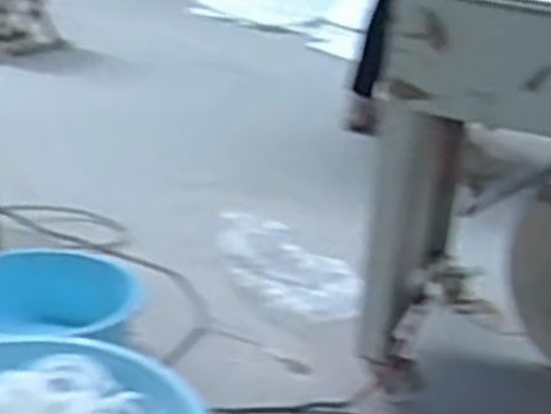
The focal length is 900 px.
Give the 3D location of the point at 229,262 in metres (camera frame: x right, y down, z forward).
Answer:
(-0.102, 0.129, 2.061)

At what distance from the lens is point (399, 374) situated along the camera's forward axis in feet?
5.243

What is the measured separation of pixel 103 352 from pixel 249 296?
0.981m

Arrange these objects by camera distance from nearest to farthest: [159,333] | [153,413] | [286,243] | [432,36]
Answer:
[153,413] → [432,36] → [159,333] → [286,243]

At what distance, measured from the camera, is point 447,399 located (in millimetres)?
1577

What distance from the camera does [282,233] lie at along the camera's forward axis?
204.5cm

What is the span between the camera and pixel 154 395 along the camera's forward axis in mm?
999

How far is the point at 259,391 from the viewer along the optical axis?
5.508ft

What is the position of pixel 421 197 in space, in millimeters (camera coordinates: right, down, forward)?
(267, -18, 1649)

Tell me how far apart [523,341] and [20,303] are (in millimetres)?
973

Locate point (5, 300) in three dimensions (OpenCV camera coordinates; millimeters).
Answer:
(-488, 175, 1704)

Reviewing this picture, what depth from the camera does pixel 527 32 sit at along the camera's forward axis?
51.85 inches

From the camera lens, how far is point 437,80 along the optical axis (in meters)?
1.394

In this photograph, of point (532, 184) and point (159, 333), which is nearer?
point (532, 184)

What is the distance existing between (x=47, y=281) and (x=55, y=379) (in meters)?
0.802

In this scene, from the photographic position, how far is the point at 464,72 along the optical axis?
1384mm

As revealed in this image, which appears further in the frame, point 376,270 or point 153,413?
point 376,270

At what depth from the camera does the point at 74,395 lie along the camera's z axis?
960 mm

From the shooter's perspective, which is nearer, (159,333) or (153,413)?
(153,413)

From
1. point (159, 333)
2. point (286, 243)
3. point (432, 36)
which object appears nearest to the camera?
point (432, 36)

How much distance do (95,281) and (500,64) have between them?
87.6 centimetres

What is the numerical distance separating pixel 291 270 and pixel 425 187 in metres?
0.444

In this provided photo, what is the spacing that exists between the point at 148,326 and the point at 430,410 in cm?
57.5
